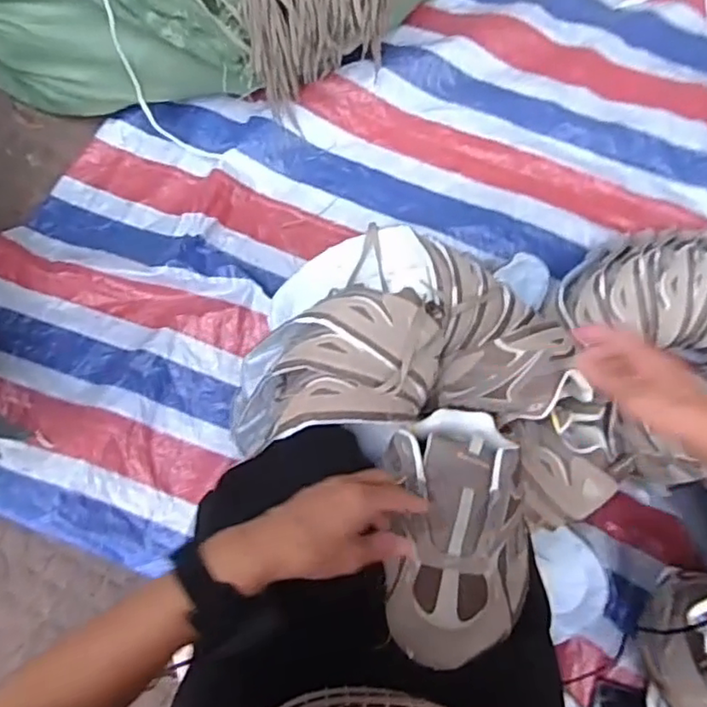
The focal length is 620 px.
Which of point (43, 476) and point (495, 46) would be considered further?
point (495, 46)

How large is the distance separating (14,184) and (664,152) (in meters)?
1.106

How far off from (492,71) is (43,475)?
38.73 inches

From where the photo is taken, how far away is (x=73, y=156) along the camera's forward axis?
105.9cm

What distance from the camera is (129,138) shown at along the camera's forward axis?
3.457 ft

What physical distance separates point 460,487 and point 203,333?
1.751ft

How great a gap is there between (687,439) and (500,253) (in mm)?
582

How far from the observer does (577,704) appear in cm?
80.1

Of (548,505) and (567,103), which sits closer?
(548,505)

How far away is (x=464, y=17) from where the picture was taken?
42.75 inches

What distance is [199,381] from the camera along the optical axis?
0.949 metres

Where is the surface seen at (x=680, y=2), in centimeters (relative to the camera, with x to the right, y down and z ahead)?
(58.4, -62.7, 110.1)

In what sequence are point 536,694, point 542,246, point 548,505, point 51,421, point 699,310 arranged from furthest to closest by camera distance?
point 542,246 > point 51,421 > point 699,310 > point 548,505 > point 536,694

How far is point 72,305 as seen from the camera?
0.988 meters

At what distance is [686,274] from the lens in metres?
0.816

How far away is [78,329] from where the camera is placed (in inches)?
38.54

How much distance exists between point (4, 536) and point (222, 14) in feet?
2.597

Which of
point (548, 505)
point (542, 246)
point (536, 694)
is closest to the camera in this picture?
point (536, 694)

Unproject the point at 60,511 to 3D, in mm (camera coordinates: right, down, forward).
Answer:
(-399, 215, 840)

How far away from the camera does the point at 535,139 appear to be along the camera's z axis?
1057mm

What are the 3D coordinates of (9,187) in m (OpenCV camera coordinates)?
(-0.594, -0.286, 1.064)

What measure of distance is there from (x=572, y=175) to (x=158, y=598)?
3.040 feet

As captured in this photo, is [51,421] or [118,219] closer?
[51,421]
